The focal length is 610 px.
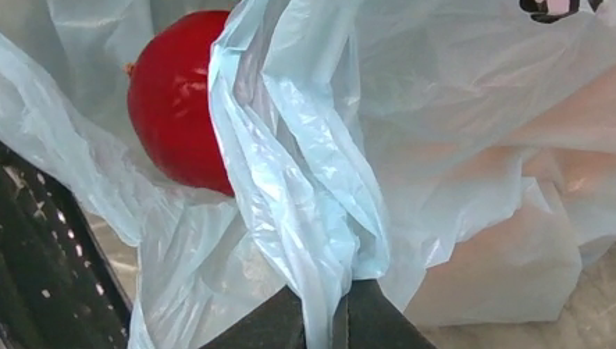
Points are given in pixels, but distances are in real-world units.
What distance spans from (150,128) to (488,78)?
0.128 metres

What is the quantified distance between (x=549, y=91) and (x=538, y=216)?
0.203 ft

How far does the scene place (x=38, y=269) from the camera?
0.322 meters

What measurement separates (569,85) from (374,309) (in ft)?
0.472

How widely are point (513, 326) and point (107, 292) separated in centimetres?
20.2

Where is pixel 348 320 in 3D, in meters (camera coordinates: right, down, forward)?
(0.007, 0.023, 0.094)

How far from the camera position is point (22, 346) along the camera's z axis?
32.4 cm

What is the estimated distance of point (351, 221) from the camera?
0.111m

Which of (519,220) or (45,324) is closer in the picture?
(519,220)

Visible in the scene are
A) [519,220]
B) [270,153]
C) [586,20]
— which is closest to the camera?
[270,153]

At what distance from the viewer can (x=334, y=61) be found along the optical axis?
0.396 ft

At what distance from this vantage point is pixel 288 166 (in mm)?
111

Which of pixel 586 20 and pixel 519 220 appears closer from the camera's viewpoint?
pixel 586 20

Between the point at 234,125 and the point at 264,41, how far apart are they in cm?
1.9

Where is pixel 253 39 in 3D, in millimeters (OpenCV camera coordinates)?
(-10, -27, 121)

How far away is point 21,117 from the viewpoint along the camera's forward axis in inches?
10.36

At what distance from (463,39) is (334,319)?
0.124 metres

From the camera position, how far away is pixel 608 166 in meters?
0.246

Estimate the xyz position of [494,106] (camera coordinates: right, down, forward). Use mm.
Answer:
(63, -23, 200)

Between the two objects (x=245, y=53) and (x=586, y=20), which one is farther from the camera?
(x=586, y=20)

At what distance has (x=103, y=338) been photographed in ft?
1.037

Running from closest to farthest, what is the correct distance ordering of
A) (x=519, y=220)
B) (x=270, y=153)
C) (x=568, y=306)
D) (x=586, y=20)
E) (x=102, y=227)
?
(x=270, y=153) < (x=586, y=20) < (x=519, y=220) < (x=568, y=306) < (x=102, y=227)

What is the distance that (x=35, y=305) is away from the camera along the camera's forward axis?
0.323 metres
